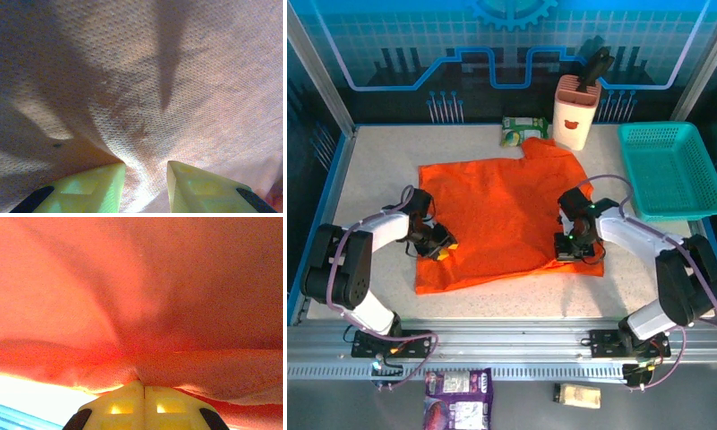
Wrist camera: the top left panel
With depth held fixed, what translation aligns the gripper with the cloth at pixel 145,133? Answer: Right 0.1 centimeters, up 2.5 centimeters.
